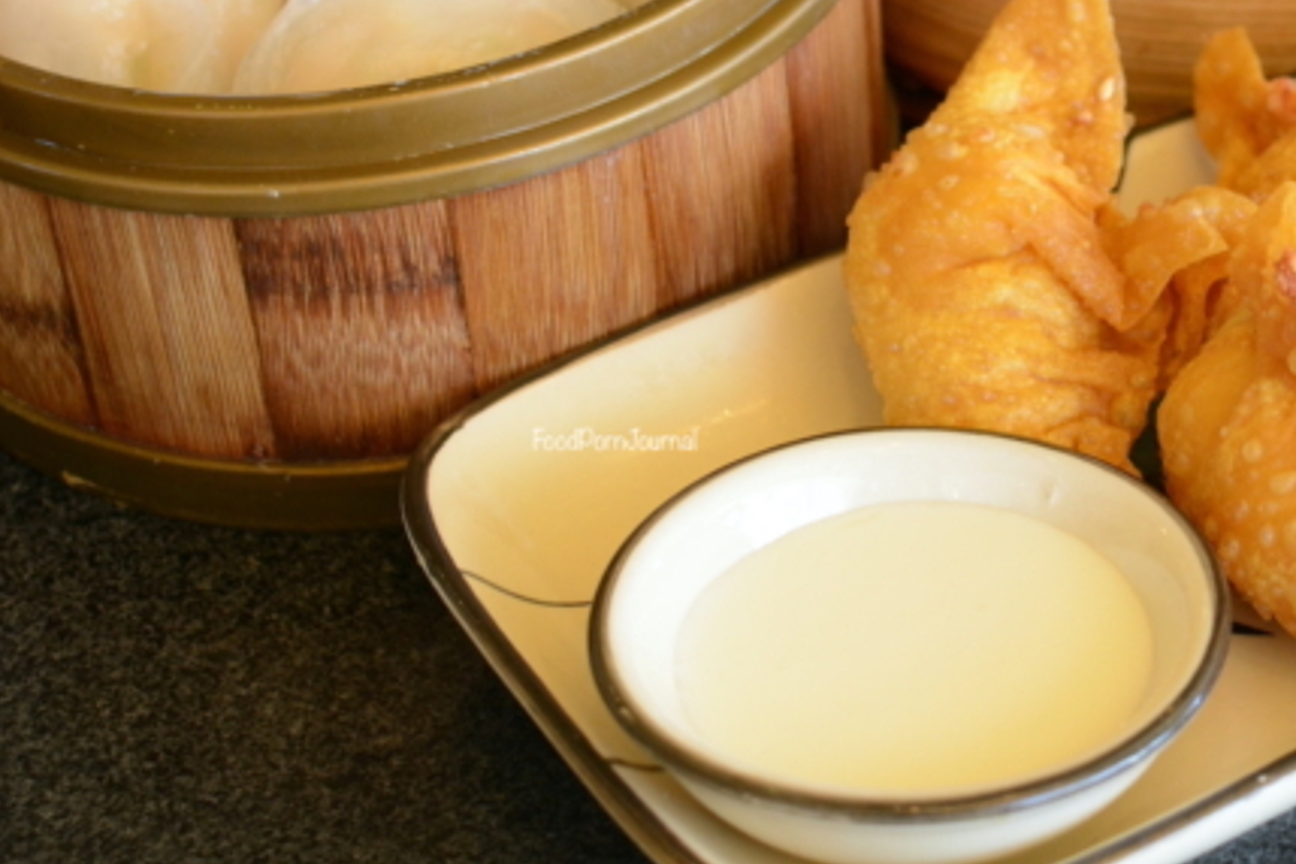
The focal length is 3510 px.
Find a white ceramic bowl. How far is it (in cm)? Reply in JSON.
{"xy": [883, 478], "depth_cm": 48.4}
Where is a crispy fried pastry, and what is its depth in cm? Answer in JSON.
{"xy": [1031, 240], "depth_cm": 51.1}
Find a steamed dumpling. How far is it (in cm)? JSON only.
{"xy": [415, 13], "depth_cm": 52.8}
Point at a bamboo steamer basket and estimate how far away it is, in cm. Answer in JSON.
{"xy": [339, 197], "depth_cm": 48.8}
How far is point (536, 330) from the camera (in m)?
0.520
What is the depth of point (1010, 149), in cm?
52.0
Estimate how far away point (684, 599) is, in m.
0.468
